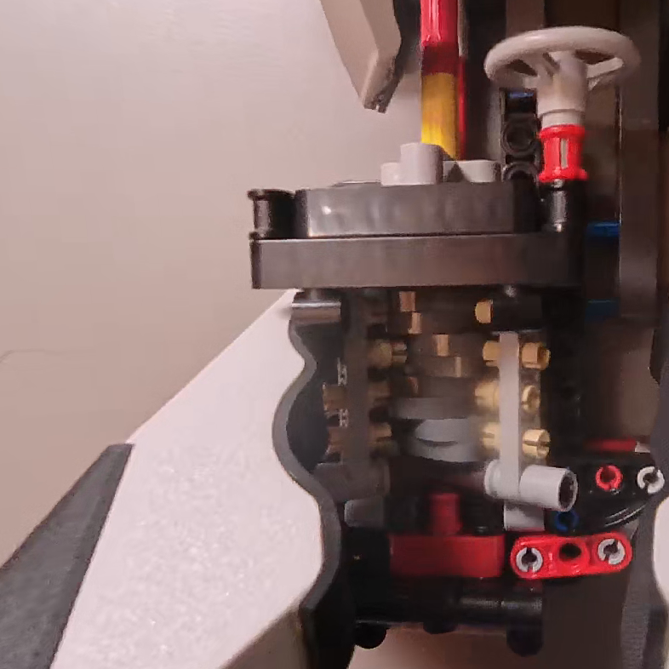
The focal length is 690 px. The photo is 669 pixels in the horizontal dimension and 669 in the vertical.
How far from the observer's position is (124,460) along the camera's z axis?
9.6cm

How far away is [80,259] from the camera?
183 millimetres

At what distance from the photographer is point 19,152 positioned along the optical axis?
18.5 cm

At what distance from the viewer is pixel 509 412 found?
0.396 feet

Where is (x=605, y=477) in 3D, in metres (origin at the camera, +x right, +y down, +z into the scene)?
(0.055, 0.029, 0.127)

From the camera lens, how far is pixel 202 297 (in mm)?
175

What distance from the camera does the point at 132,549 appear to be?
0.271 ft

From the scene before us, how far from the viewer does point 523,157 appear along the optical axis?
0.424 ft

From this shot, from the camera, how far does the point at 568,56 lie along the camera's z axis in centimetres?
10.0

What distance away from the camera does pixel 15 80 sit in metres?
0.184
